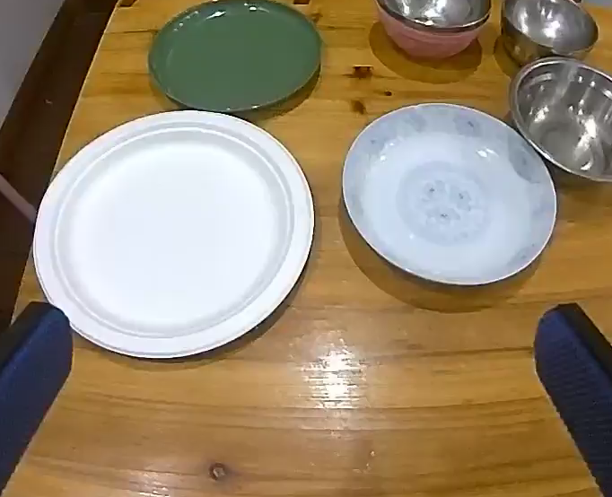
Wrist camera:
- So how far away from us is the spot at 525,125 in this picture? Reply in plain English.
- Relative to the camera, the spot at 525,125 sits at a depth of 44 cm.
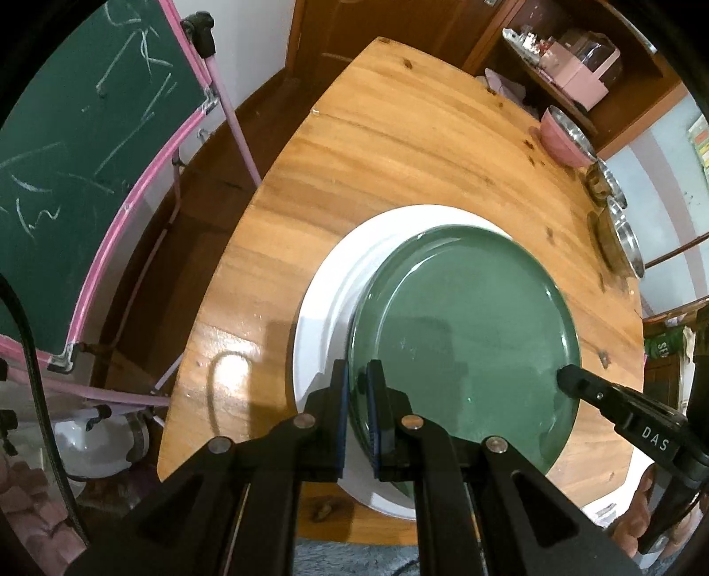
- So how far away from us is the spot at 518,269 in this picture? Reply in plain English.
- Relative to the camera, the spot at 518,269 sits at a depth of 17 cm.
